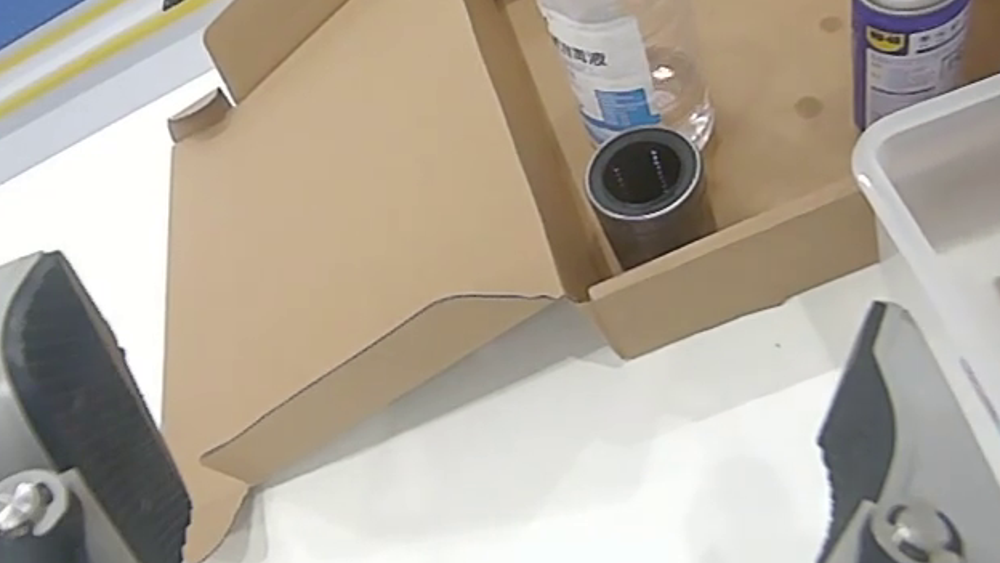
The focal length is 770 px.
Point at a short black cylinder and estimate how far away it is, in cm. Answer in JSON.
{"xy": [649, 193], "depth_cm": 35.0}
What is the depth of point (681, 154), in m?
0.33
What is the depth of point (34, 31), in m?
2.63
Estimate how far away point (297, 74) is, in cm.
53.4
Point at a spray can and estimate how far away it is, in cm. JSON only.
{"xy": [912, 18], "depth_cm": 29.2}
